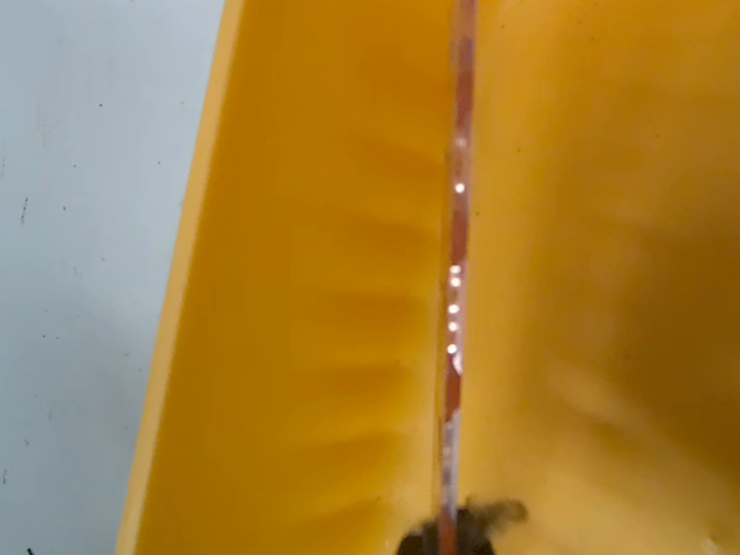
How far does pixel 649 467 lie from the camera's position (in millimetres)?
117

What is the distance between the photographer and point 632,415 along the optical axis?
11.9 centimetres

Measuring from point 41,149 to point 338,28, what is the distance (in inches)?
9.08

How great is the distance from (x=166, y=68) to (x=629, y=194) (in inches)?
7.11

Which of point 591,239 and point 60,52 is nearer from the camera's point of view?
point 591,239

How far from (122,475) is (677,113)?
21.0 centimetres

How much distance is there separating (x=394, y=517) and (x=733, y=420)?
79 millimetres

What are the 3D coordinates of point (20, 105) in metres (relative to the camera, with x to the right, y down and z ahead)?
(-0.165, -0.078, 0.308)

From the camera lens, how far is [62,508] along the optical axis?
0.257 m

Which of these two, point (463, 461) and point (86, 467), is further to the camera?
point (86, 467)

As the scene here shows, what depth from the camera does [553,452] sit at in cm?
12.9

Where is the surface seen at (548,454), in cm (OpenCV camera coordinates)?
(3.8, 3.4, 13.0)

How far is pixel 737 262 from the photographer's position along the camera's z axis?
10.7 cm

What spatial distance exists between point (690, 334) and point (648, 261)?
0.58 inches

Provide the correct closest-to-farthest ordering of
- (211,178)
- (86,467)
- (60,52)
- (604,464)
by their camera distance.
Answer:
1. (211,178)
2. (604,464)
3. (86,467)
4. (60,52)

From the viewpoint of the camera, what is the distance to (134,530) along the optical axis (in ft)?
0.346

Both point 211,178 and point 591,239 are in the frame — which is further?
point 591,239

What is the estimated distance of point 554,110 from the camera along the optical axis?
0.420ft

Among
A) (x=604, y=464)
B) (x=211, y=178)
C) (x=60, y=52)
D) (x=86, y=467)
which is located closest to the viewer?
(x=211, y=178)

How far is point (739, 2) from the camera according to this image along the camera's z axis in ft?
0.341

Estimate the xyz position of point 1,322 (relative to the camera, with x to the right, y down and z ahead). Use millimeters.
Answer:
(-165, 17, 303)

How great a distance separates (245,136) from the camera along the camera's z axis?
0.102 meters

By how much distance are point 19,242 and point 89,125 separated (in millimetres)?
69
